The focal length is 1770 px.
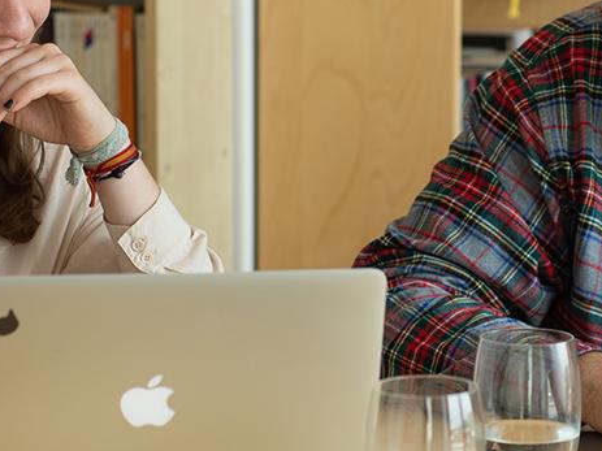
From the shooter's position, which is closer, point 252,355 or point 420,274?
point 252,355

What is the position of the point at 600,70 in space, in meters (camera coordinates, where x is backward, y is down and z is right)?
(-1.92, -0.17, 0.33)

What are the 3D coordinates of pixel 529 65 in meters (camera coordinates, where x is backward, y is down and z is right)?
(-1.95, -0.18, 0.25)

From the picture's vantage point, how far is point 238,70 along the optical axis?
2707 mm

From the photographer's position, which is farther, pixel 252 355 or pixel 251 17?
pixel 251 17

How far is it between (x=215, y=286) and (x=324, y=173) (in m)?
1.60

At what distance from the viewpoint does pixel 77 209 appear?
6.08ft

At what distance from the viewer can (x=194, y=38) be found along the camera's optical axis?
260 cm

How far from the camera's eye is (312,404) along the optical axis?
3.94ft

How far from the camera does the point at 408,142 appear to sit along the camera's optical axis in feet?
8.98

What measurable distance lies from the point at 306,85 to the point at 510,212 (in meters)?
0.87

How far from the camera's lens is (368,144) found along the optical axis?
2.75 meters

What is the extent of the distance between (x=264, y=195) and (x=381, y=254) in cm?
85

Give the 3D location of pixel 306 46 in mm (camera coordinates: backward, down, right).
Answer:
(-2711, -274, 9)

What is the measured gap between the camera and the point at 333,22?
270cm

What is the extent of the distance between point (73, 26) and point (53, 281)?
1.46 m

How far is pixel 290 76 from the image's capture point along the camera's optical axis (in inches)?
107

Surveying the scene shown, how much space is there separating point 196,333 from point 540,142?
2.69ft

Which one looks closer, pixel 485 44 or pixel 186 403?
pixel 186 403

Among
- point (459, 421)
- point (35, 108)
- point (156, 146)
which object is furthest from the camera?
point (156, 146)

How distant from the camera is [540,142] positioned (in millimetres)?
1905

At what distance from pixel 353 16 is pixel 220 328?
158 centimetres

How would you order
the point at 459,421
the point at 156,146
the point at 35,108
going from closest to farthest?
the point at 459,421
the point at 35,108
the point at 156,146
